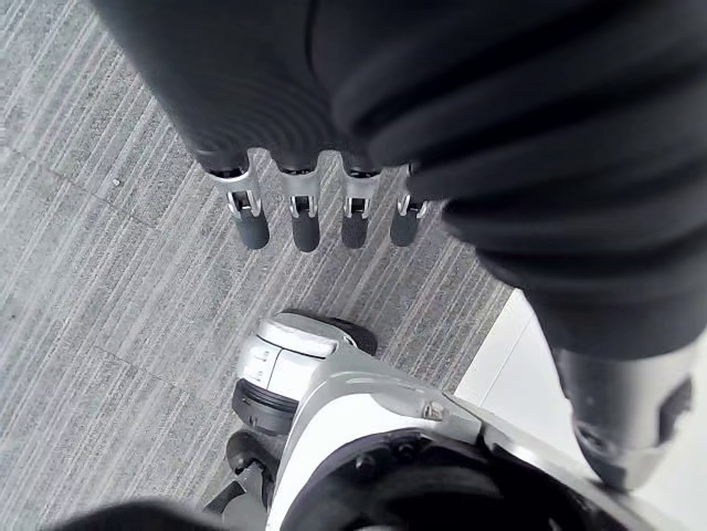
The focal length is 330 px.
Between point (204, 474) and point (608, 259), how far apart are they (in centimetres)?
69.3

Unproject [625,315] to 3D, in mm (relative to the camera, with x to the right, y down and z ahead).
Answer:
(51, 8, 65)

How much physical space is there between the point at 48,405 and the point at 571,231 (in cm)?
76.2

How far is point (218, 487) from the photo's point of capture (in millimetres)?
577

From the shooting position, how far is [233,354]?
0.565m

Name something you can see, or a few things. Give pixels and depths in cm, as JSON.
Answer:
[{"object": "grey floor", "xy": [90, 288], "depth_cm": 53.5}]

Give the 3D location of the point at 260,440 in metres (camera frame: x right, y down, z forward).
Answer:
(-0.179, 0.284, 0.574)

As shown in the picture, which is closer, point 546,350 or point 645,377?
point 645,377

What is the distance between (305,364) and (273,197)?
0.342 m

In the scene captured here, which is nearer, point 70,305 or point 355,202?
point 355,202

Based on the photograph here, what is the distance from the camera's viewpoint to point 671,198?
0.184 feet

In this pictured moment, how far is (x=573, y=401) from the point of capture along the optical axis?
0.083 meters

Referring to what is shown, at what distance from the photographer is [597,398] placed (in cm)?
7.8

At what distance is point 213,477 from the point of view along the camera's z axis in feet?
1.882

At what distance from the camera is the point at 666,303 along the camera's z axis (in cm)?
6.3

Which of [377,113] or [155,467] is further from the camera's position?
[155,467]

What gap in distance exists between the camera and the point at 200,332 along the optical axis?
21.95 inches

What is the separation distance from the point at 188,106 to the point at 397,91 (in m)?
0.049
